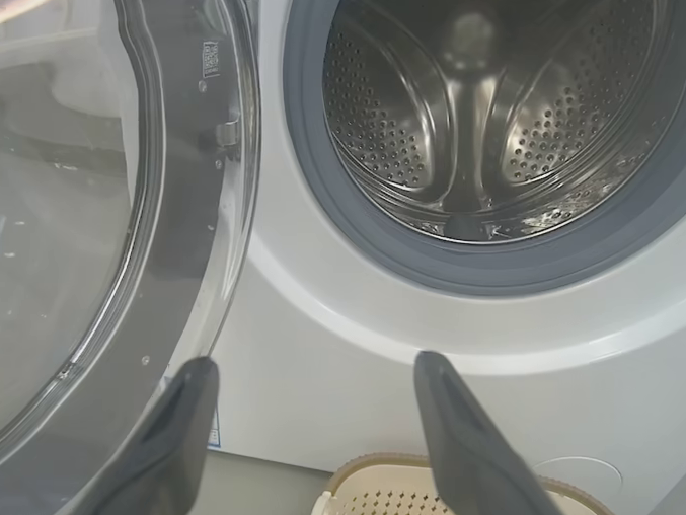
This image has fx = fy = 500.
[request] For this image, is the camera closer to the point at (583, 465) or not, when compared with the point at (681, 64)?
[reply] no
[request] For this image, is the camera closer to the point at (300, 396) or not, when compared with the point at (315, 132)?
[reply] no
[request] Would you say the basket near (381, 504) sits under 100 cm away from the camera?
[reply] yes
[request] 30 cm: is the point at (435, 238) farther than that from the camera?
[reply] yes
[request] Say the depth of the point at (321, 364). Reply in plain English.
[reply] It's roughly 47.0 cm from the lens.
